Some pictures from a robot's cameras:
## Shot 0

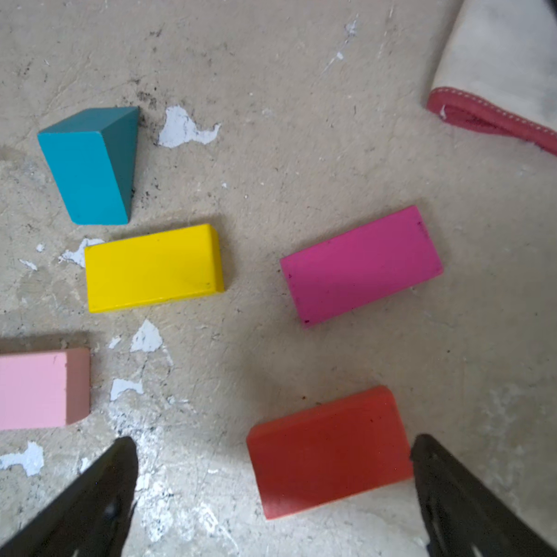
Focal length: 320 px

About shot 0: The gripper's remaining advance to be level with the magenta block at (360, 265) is 2 inches.
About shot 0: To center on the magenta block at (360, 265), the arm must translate right.
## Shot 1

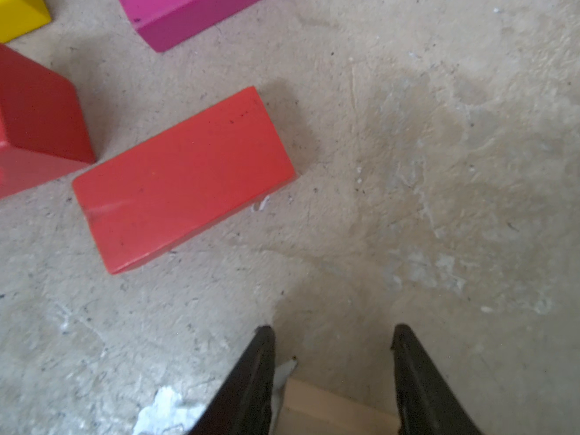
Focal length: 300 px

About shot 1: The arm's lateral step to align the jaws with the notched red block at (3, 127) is 3 inches to the left.
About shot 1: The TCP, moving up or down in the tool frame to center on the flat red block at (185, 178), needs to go 2 inches up.
